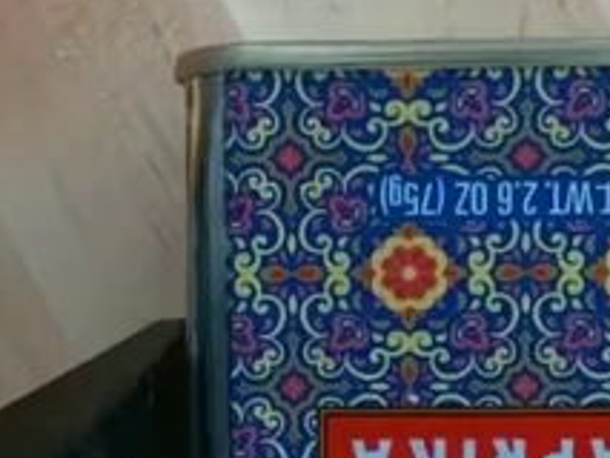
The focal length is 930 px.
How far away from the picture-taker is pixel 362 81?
8.8 cm

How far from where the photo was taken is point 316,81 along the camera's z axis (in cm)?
8.9

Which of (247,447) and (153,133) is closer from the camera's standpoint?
(247,447)

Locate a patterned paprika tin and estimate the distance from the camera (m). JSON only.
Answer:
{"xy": [496, 359], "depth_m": 0.087}

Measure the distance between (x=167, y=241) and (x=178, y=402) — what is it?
4.4 centimetres

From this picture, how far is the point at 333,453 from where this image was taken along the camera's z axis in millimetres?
89

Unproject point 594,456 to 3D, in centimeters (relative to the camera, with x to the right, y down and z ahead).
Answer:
(2.7, 2.1, 8.6)

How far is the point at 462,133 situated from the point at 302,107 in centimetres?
1.5

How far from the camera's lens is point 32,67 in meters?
0.142

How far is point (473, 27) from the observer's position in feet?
0.438

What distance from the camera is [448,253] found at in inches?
3.44

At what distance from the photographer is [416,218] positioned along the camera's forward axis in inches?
3.45

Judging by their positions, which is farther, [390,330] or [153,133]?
[153,133]

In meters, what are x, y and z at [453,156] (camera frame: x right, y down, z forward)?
(0.014, -0.007, 0.087)

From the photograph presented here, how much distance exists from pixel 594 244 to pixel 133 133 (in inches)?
3.02

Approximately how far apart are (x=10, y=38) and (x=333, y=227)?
7.6cm

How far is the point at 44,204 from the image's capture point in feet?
0.467
